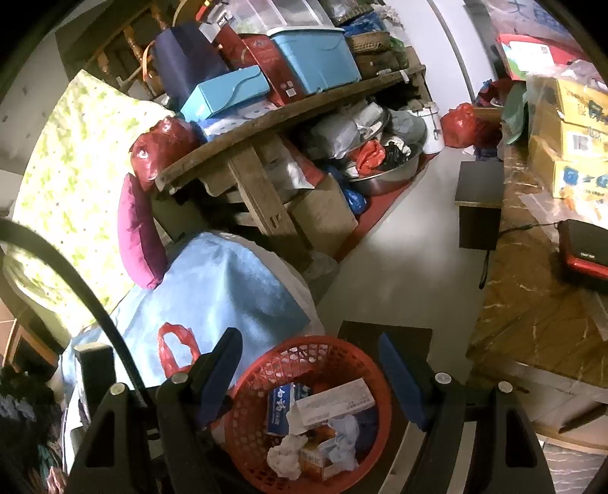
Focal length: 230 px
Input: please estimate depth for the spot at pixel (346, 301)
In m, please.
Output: approx. 0.844m
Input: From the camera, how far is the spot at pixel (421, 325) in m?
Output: approx. 0.635m
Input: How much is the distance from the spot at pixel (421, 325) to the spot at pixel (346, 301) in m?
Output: approx. 0.298m
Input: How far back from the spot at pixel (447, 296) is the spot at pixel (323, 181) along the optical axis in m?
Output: approx. 0.284m
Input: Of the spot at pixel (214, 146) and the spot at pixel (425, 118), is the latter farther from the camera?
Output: yes
